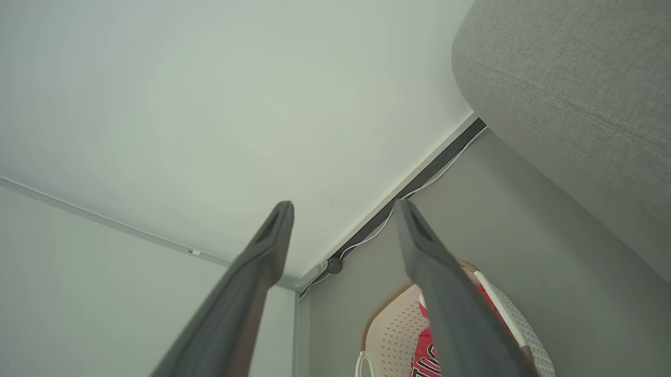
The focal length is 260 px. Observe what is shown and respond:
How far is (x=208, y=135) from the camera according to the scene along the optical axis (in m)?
0.62

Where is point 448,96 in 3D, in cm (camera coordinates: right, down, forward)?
(26.8, -21.3, 61.1)

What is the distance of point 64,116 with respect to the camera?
560 millimetres

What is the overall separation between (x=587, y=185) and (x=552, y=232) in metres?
0.26

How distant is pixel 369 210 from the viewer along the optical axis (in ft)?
2.63

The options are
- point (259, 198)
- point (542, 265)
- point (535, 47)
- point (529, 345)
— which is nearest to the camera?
point (535, 47)

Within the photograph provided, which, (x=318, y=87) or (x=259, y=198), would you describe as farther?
(x=259, y=198)

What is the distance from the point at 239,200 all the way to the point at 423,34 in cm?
61.7

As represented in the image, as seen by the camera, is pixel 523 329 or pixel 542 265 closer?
pixel 523 329

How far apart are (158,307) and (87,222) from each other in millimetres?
314

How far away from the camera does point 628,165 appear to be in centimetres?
16.8

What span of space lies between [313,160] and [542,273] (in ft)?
1.73

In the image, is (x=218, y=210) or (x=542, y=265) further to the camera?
(x=218, y=210)

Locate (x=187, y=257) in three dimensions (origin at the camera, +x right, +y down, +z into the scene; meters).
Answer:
(-0.461, 0.223, 0.800)

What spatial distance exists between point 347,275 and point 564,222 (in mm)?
593

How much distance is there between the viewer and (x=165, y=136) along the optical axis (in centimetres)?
61.4

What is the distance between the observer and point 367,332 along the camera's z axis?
1.613ft

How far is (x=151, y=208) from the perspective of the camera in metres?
0.73

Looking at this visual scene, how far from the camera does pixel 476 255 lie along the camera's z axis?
1.713 ft

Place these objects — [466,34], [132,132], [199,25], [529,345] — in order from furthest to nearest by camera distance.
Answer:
[132,132] > [199,25] > [466,34] > [529,345]

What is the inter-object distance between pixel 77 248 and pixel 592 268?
107.6 centimetres

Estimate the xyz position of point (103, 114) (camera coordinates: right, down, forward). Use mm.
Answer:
(-525, -162, 566)

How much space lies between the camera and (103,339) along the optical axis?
0.55 metres
